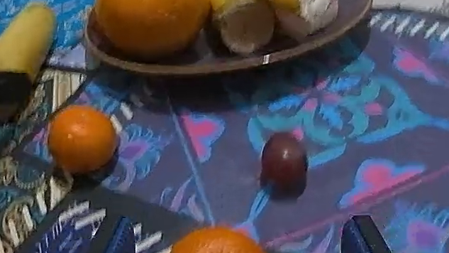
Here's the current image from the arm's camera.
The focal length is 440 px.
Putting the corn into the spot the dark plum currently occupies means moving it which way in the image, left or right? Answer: right
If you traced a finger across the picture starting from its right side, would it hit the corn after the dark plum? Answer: yes
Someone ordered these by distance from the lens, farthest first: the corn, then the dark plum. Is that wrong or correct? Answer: correct
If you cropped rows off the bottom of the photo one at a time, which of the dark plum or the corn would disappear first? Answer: the dark plum
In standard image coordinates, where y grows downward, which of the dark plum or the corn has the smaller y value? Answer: the corn
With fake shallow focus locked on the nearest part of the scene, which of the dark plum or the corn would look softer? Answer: the corn
